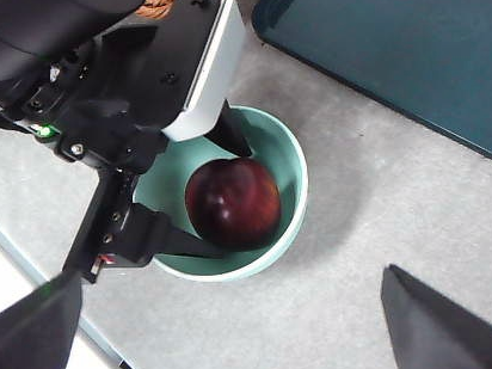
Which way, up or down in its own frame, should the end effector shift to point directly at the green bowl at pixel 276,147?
Down.
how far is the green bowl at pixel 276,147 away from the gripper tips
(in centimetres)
Around 24.0 cm.
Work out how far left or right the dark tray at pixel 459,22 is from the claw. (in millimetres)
164 mm to the right.
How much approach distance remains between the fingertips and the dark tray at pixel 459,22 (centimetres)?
Around 29.5 cm.
